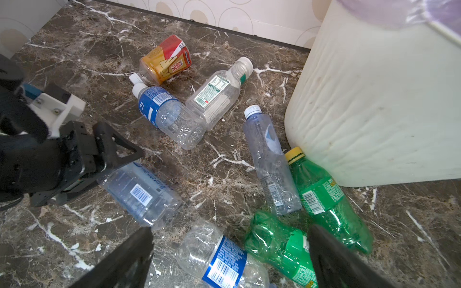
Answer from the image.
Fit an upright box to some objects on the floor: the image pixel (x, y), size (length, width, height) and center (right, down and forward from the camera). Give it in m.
1. clear plastic bottle: [186, 128]; [0.164, 0.056, 0.065]; [-0.123, -0.051, 0.309] m
2. clear plastic bottle: [212, 100]; [0.160, 0.058, 0.061]; [-0.008, -0.097, 0.329] m

